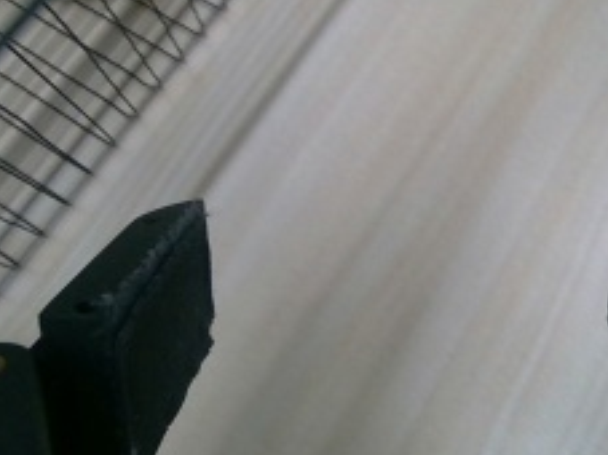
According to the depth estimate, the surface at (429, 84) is 21.5 centimetres from the camera.
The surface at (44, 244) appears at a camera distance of 21.2 centimetres.
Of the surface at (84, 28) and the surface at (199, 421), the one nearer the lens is the surface at (199, 421).
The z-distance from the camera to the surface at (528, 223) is 20.2 centimetres.
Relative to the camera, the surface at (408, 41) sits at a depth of 21.9 centimetres.
